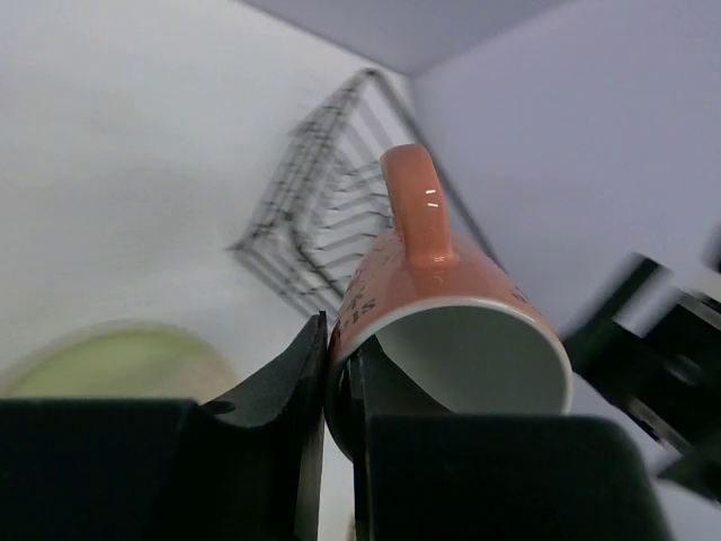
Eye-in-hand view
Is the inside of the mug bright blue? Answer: No, the inside of the mug is white or pale grey.
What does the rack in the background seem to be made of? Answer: Metal wire
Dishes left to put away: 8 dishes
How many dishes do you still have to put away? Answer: 8 dishes
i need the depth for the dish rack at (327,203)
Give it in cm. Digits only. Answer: 55.9
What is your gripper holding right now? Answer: I'm holding an orange-pink mug by its rim.
